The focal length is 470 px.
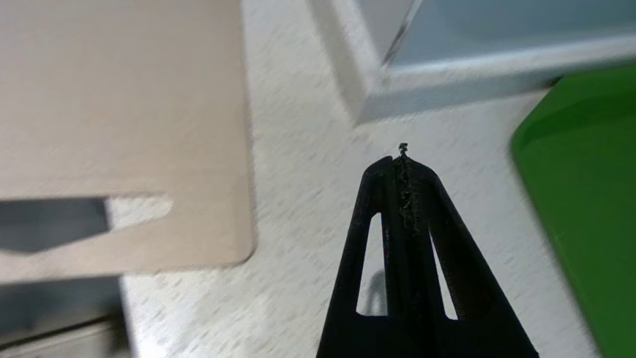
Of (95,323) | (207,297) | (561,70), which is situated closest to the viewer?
(207,297)

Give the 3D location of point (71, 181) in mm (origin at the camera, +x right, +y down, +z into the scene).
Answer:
(-148, 2, 295)

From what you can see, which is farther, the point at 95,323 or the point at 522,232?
the point at 95,323

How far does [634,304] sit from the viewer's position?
331 mm

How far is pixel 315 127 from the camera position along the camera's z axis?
340 mm

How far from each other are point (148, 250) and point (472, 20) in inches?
9.61

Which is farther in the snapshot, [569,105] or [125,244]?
[569,105]

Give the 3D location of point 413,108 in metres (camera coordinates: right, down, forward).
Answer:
(0.072, -0.053, 0.352)

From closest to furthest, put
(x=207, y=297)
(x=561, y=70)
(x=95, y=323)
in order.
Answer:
1. (x=207, y=297)
2. (x=561, y=70)
3. (x=95, y=323)

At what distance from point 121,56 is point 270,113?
10.6 centimetres

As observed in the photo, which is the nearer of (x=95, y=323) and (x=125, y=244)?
(x=125, y=244)

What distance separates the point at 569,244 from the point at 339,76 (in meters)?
0.215

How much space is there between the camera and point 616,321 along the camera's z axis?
0.323 metres

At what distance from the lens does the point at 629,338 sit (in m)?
0.319

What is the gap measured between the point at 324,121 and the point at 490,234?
0.146 meters

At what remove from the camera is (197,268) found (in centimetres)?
28.9

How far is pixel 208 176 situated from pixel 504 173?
221 millimetres

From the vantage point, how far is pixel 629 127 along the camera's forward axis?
0.403 metres

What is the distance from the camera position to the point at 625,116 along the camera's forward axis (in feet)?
1.332

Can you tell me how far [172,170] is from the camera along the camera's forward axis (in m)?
0.308

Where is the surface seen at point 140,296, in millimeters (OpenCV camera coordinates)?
(-102, 68, 280)

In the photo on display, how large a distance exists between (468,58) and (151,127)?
224 mm

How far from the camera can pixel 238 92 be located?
0.336m
